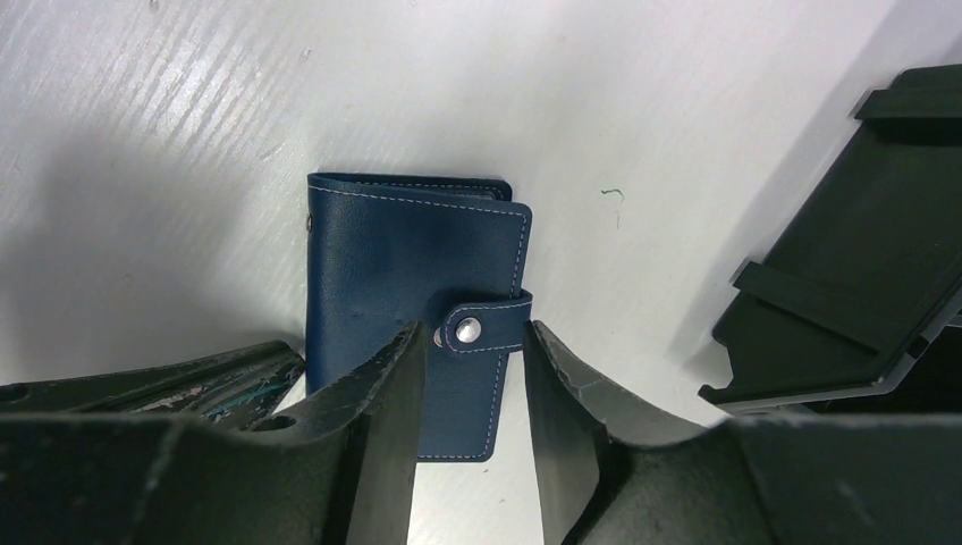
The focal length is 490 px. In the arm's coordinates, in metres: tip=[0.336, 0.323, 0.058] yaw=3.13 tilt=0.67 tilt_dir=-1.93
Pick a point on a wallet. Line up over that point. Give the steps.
Wallet: at (415, 237)
Spot straight below the gripper: (451, 298)
Gap right in the picture ≈ -0.012 m
Gap up in the picture ≈ 0.023 m
Picture right, in the arm's axes = (cos(yaw), sin(yaw)) = (cos(3.13), sin(3.13)) = (-1.000, 0.012)
Picture up, in the arm's axes = (-sin(yaw), cos(yaw)) = (-0.012, -1.000)
Move = gap right × picture right + gap up × picture up = -0.012 × (-1.000, 0.012) + 0.023 × (-0.012, -1.000) = (0.012, -0.023) m
Goal = tip + move = (0.336, 0.323) + (0.012, -0.023) = (0.348, 0.300) m
Distance to move = √(0.012² + (-0.023)²) = 0.026 m
Lined up already (within 0.02 m)? 0.026 ≥ 0.02, so no
